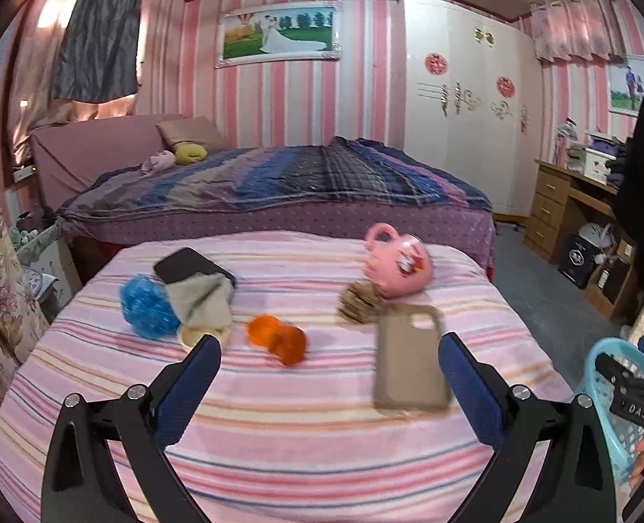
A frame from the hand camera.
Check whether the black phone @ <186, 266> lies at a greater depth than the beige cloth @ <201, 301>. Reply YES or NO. YES
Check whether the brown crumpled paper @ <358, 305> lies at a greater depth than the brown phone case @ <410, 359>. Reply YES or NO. YES
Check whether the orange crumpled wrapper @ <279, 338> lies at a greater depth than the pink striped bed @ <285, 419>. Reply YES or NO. YES
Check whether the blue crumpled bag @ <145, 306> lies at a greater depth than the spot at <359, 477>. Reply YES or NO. YES
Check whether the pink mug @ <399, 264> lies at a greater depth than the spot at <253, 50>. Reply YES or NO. NO
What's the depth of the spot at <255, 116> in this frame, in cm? Somewhere near 245.6 centimeters.
